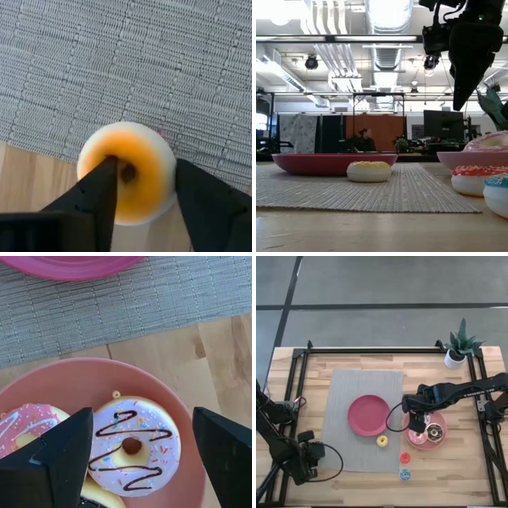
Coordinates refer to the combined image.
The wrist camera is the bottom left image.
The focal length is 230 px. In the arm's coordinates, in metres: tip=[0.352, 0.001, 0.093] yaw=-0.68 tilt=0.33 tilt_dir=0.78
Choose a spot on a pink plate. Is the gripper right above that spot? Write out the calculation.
Pink plate: at (78, 378)
Going straight down, the gripper lands at: (135, 402)
Offset right in the image: about -0.047 m
Offset up in the image: about 0.018 m
Image right, in the arm's axes = (cos(yaw), sin(yaw)) = (cos(-0.68), sin(-0.68)) = (0.778, -0.629)
Image up, in the arm's axes = (-sin(yaw), cos(yaw)) = (0.629, 0.778)
Move = offset right * image right + offset up * image up = -0.047 * (0.778, -0.629) + 0.018 * (0.629, 0.778) = (-0.025, 0.044) m
Goal = tip + move = (0.352, 0.001) + (-0.025, 0.044) = (0.327, 0.045) m
Distance to move = sqrt((-0.025)^2 + 0.044^2) = 0.051 m
Lined up (within 0.02 m)? 0.051 >= 0.02, so no
